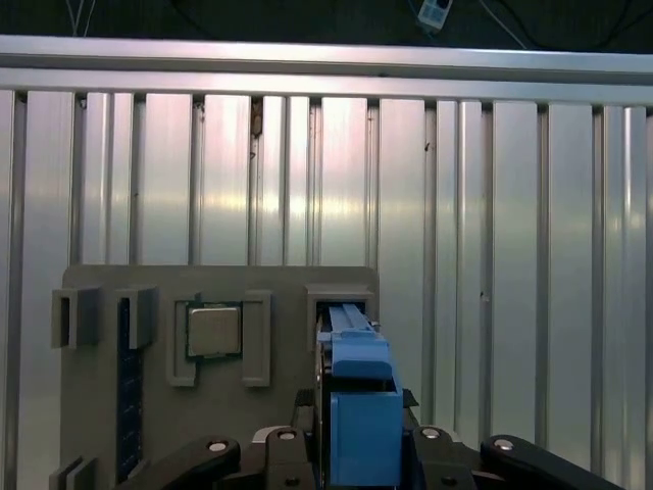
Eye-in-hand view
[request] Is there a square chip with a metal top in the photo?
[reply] Yes, there is.
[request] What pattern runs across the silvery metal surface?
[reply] It has parallel grooves and ridges that run up and down the picture.
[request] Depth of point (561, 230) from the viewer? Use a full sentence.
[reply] The range from the camera to point (561, 230) is 28.0 cm.
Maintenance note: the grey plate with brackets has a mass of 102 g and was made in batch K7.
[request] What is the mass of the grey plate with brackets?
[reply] 102 g
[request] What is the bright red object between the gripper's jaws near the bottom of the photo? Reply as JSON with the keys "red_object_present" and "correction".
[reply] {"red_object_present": false, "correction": "The object between the gripper's jaws is blue, not red."}
